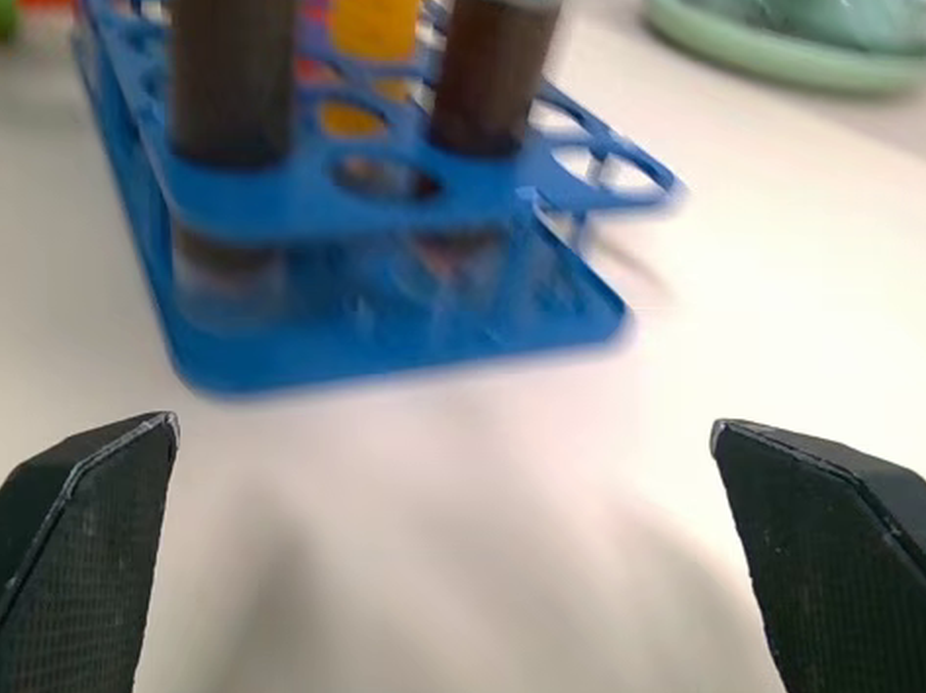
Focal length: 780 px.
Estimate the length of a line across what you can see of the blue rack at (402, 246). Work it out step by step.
Real size ≈ 17.2 cm
Edge pixels: (102, 137), (619, 326)
Size in the image = sqrt((619 - 102)^2 + (326 - 137)^2) = 550 px
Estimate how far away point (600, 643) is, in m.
0.137
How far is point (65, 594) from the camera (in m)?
0.068
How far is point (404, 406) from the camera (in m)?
0.185
